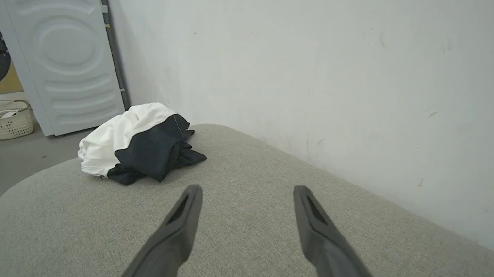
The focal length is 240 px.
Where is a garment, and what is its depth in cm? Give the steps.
Position in the image: (136, 148)
Endpoints: (86, 173), (189, 123)
Size in pixels = sqrt((189 - 86)^2 + (173 - 123)^2) = 114 px
True size ≈ 19.0 cm
Distance = focal length * true size / size in pixels = 240 * 19.0 / 114 = 40.0 cm
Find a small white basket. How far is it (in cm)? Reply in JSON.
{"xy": [7, 116], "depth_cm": 133.8}
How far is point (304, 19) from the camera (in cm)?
50.8
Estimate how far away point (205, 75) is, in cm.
85.9
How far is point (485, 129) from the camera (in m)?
0.344
